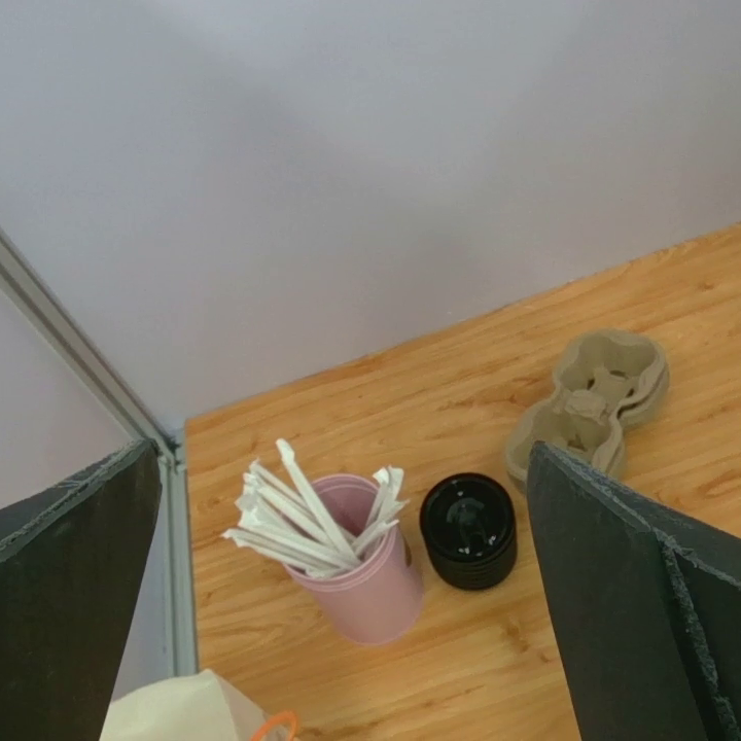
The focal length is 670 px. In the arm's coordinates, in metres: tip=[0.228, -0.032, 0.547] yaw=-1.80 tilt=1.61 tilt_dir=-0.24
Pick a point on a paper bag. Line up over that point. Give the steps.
Paper bag: at (186, 708)
Spot straight below the gripper: below the image
Offset right in the image ≈ -0.177 m
Offset up in the image ≈ 0.034 m
Image right, in the arm's axes = (cos(yaw), sin(yaw)) = (cos(-1.80), sin(-1.80)) = (-0.227, -0.974)
Image up, in the arm's axes = (-sin(yaw), cos(yaw)) = (0.974, -0.227)
Move = offset right × image right + offset up × image up = -0.177 × (-0.227, -0.974) + 0.034 × (0.974, -0.227) = (0.073, 0.165) m
New position = tip + move = (0.228, -0.032) + (0.073, 0.165) = (0.301, 0.133) m
Length of the move = √(0.073² + 0.165²) = 0.180 m
Lined up before the move (within 0.02 m)? 0.180 ≥ 0.02, so no
